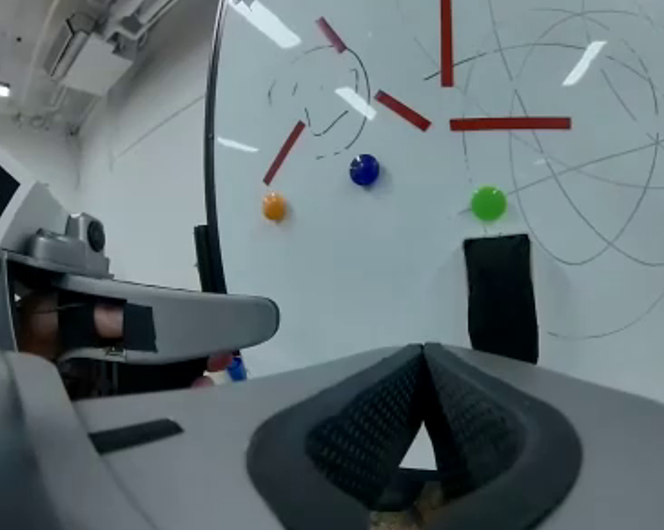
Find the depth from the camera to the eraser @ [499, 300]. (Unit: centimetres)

18.1 cm

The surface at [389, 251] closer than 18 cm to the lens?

no

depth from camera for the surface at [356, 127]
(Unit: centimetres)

24.5 cm

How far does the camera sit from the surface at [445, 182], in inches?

8.3 in

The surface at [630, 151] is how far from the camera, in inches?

4.7 in

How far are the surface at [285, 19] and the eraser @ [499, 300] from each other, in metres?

0.398 m

